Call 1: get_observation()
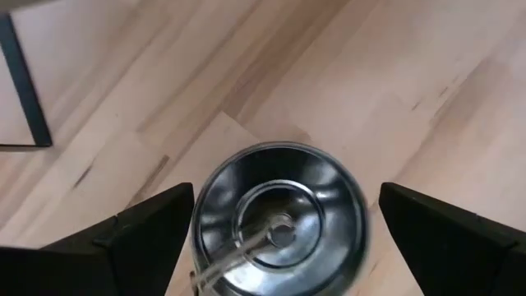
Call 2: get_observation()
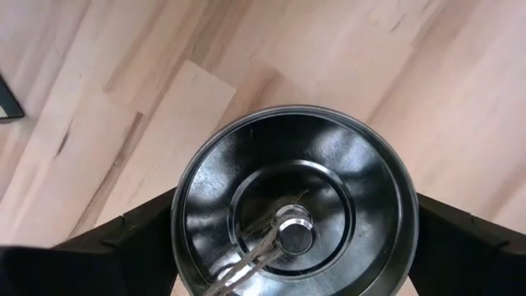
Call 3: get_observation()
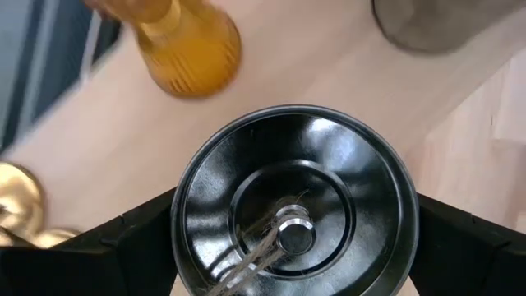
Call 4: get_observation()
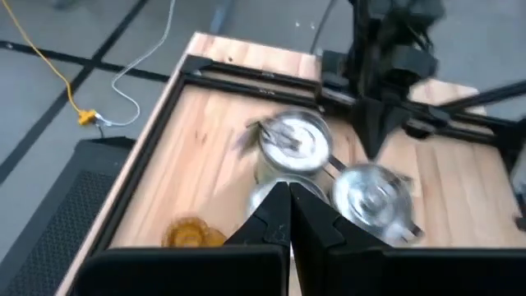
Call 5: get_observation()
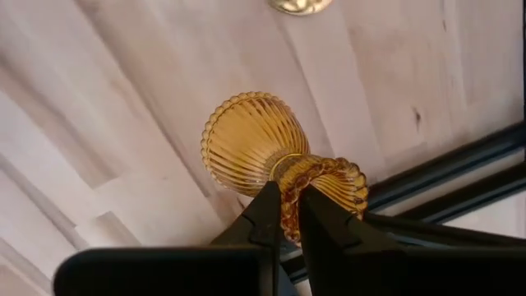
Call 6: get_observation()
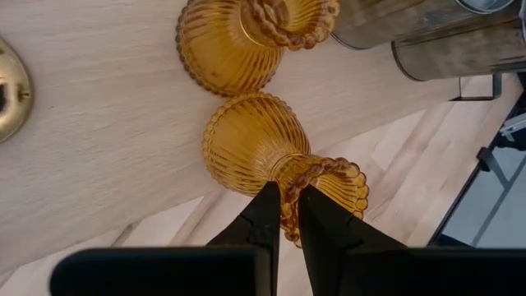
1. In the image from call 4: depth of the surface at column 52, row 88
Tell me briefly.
It's about 157.5 centimeters away.
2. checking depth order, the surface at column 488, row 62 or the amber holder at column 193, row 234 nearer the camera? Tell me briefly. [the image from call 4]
The amber holder at column 193, row 234 is nearer the lens.
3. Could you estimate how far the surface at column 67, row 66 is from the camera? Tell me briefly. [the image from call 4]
Maybe 167.3 centimeters.
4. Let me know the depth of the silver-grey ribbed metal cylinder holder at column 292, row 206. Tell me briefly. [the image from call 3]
About 7.8 centimeters.
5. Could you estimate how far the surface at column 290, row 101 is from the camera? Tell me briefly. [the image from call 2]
Depth: 19.6 centimeters.
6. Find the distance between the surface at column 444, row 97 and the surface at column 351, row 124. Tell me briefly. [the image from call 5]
Estimated: 9.6 centimeters.
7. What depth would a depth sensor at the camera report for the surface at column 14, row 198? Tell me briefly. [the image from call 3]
It's 19.0 centimeters away.
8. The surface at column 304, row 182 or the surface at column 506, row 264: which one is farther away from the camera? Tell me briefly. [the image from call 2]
The surface at column 304, row 182.
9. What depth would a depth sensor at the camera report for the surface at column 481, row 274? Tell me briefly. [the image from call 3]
Its depth is about 6.2 centimeters.
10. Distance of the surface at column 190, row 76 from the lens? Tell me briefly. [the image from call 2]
Looks like 19.0 centimeters.
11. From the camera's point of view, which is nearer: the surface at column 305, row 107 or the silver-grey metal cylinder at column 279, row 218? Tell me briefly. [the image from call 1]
Should be the silver-grey metal cylinder at column 279, row 218.
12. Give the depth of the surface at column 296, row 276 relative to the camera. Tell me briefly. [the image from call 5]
The surface at column 296, row 276 sits about 30.6 centimeters away.
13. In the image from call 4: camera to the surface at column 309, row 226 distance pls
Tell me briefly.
That's 7.0 centimeters.
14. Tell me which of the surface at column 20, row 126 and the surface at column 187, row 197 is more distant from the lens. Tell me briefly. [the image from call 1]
The more distant is the surface at column 20, row 126.
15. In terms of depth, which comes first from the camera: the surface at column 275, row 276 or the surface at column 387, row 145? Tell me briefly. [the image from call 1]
The surface at column 275, row 276, I think.
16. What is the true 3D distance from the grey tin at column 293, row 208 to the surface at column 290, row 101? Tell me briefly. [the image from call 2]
It comes to 12.5 centimeters.
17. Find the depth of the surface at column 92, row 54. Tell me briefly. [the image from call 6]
Maybe 14.6 centimeters.
